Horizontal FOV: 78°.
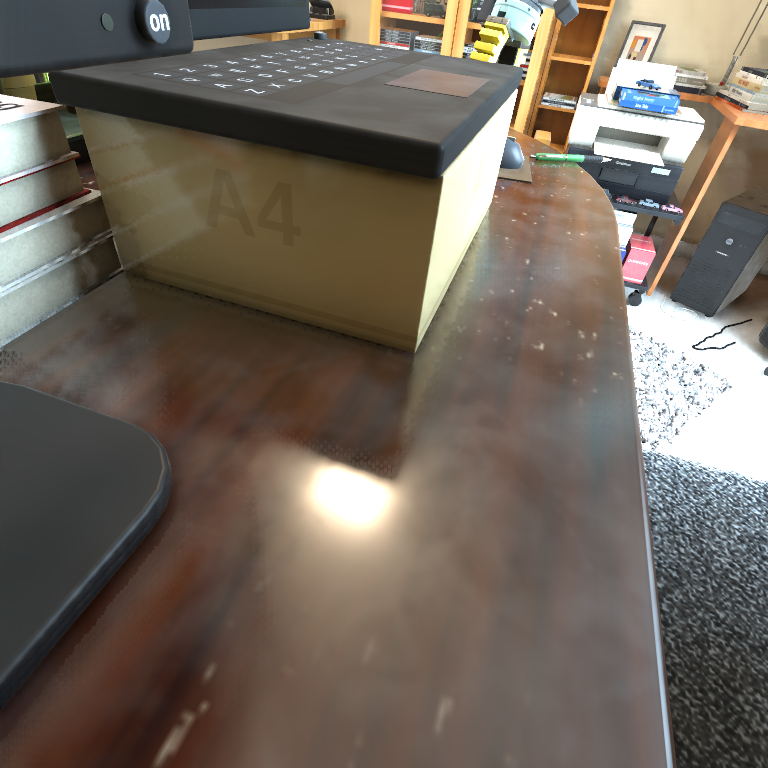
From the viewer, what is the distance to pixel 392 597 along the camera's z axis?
0.195 metres

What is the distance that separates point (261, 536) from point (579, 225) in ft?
1.620

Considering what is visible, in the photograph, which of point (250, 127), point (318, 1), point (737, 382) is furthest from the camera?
point (318, 1)

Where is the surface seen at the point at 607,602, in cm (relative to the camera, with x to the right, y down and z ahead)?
(9.6, 9.4, 20.2)

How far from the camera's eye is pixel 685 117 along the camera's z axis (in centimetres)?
157.8

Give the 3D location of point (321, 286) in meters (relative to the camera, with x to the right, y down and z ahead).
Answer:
(-0.042, -0.065, 0.315)

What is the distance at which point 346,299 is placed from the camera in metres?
0.314

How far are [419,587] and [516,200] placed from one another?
51.4cm

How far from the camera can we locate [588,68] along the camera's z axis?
2.030 meters

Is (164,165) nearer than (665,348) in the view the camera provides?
Yes

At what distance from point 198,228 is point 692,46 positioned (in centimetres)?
244.5

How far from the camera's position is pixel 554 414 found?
0.290 metres

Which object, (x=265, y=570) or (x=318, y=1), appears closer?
(x=265, y=570)

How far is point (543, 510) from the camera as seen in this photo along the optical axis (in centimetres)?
23.5

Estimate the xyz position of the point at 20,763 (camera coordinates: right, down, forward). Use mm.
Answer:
(-113, 118, 146)

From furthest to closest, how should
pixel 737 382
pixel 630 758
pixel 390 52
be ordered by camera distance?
pixel 737 382
pixel 390 52
pixel 630 758

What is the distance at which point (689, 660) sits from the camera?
0.399 meters

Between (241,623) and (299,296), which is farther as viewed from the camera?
(299,296)

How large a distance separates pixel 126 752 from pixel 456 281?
361mm

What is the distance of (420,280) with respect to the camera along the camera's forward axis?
0.944ft

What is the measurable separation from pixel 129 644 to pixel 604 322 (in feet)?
1.213

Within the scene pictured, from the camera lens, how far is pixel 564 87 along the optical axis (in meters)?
2.097

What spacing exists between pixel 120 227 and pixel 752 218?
2079 mm
